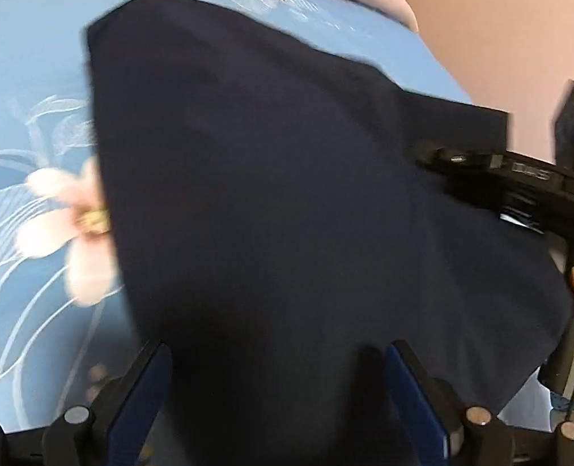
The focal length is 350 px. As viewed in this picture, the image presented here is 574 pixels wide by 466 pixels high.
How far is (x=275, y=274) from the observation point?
5.58 inches

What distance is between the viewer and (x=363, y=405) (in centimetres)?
12.1

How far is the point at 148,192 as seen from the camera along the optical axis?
15.3cm

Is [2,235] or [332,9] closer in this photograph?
[2,235]

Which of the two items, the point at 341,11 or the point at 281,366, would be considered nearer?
the point at 281,366

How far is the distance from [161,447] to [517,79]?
106.1 centimetres

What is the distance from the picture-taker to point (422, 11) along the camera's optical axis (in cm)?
98.4

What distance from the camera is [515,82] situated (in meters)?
0.752

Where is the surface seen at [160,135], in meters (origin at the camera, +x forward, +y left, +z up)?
(0.165, 0.063, 0.050)

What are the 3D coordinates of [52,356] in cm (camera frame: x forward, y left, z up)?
(12.3, 10.4, -5.3)

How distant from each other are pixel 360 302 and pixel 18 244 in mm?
167

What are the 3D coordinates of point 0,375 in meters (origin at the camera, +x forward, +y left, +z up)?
(0.105, 0.125, -0.059)

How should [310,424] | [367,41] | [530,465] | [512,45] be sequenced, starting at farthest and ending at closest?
1. [512,45]
2. [367,41]
3. [310,424]
4. [530,465]

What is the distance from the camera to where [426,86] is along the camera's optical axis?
50.9 cm

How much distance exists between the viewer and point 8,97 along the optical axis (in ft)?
0.550

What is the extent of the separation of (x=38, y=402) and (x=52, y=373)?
16mm

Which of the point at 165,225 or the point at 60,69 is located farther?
the point at 60,69

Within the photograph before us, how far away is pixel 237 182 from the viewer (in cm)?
15.6

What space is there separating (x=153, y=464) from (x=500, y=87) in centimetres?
108.2

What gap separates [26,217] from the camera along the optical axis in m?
0.145

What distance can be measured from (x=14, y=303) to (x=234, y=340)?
0.107m

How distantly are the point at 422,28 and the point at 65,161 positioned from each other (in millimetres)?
1228

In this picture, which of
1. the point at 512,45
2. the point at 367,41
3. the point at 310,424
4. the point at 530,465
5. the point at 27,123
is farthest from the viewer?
the point at 512,45
